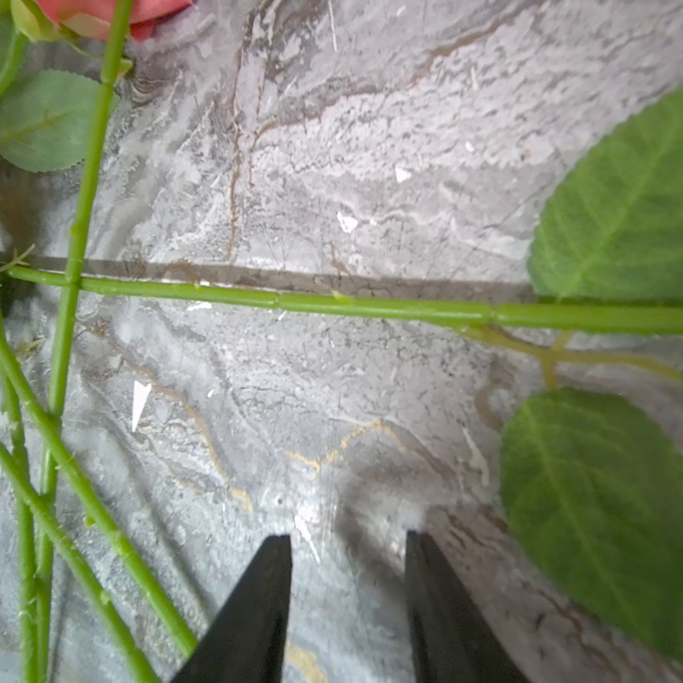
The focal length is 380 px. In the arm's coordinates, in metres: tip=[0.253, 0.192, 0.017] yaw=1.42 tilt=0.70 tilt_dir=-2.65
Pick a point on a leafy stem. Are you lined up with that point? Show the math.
Leafy stem: at (301, 303)
Spot straight below the gripper: (372, 537)
Error right in the picture ≈ -0.014 m
Error up in the picture ≈ 0.060 m
Picture right, in the arm's axes = (cos(yaw), sin(yaw)) = (cos(1.42), sin(1.42)) = (0.150, 0.989)
Picture up, in the arm's axes = (-sin(yaw), cos(yaw)) = (-0.989, 0.150)
Move = error right * picture right + error up * picture up = -0.014 * (0.150, 0.989) + 0.060 * (-0.989, 0.150) = (-0.061, -0.005) m
New position = tip + move = (0.253, 0.192) + (-0.061, -0.005) = (0.192, 0.187) m
Length of the move = sqrt((-0.061)^2 + (-0.005)^2) = 0.061 m
Lined up (within 0.02 m)? 0.061 >= 0.02, so no
